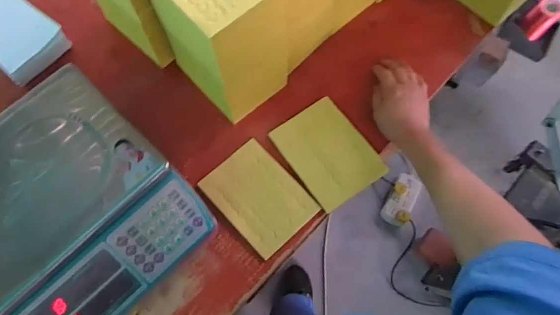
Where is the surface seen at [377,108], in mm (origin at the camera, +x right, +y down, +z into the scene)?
(157, -78, 621)

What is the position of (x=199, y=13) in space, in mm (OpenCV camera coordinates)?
(-98, -173, 452)

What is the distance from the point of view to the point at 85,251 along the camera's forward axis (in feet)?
1.518

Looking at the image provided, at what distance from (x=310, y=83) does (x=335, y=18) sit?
0.116 meters

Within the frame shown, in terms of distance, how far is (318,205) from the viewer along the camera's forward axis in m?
0.584

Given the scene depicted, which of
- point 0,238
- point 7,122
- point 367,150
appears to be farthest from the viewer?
point 367,150

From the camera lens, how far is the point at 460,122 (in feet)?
5.919

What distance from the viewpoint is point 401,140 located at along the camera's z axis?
57.8 centimetres

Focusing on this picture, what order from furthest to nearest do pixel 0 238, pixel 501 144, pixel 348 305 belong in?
pixel 501 144, pixel 348 305, pixel 0 238

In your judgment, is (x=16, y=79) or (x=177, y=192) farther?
(x=16, y=79)

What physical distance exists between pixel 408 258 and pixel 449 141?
0.698 metres

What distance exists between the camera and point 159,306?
525 millimetres

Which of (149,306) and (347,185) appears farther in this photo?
(347,185)

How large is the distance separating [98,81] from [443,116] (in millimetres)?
1639

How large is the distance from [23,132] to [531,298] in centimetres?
60.1

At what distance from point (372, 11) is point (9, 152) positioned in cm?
63.8

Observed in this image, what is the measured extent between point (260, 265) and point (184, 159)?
8.13 inches

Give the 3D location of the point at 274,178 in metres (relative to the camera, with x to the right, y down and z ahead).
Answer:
(-0.010, 0.034, 0.594)

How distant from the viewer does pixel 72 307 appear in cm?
46.3

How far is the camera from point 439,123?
185.8 cm

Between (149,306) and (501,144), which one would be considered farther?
(501,144)

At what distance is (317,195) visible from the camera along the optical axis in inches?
23.11

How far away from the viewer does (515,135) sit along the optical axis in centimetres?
163.1
